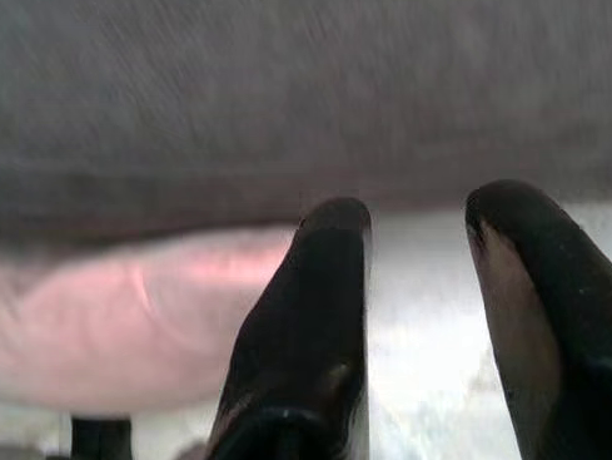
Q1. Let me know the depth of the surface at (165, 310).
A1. roughly 37.3 cm

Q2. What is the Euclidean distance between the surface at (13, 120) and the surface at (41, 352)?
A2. roughly 20.0 cm

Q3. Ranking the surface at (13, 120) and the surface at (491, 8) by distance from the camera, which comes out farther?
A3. the surface at (13, 120)

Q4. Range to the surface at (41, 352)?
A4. roughly 39.9 cm

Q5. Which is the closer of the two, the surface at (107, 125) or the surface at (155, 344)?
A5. the surface at (107, 125)

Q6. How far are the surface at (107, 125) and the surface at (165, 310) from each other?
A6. roughly 15.2 cm

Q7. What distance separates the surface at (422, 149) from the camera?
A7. roughly 27.3 cm

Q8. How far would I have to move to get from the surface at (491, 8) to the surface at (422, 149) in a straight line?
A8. roughly 7.9 cm

